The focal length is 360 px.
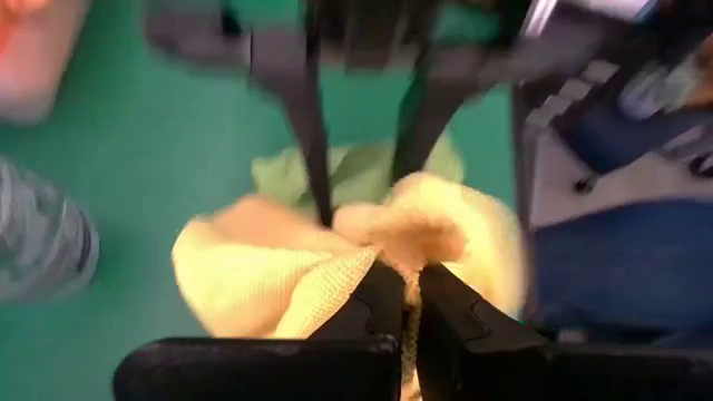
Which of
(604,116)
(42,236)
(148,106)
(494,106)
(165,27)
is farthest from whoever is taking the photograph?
(604,116)

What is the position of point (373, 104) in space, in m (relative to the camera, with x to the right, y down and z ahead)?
(0.015, -0.106, 0.381)

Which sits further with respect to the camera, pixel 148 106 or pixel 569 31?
pixel 148 106

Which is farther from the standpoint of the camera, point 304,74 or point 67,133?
point 67,133

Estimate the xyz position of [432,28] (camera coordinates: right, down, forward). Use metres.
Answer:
(0.031, -0.075, 0.153)

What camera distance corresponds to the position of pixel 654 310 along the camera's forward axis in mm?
522

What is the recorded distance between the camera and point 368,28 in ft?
0.480

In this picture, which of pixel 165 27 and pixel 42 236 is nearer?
pixel 165 27

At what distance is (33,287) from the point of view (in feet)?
0.795

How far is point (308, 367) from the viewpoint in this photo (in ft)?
0.117

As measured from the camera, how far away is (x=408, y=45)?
156 millimetres

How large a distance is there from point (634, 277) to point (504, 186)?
31.9cm

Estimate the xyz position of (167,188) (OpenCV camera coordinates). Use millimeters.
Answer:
(-169, -13, 316)

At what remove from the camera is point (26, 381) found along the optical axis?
251 mm

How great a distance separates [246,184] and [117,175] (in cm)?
10.9

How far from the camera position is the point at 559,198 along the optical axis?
1.039 meters

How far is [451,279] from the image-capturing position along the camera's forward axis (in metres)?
0.083

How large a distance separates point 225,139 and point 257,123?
0.035 m

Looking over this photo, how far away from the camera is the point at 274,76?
0.488ft

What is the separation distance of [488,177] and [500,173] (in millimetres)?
17

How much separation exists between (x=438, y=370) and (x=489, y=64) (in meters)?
0.133

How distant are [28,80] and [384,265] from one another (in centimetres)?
34.6

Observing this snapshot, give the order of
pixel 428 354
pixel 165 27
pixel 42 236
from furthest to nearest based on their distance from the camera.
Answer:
pixel 42 236 > pixel 165 27 > pixel 428 354
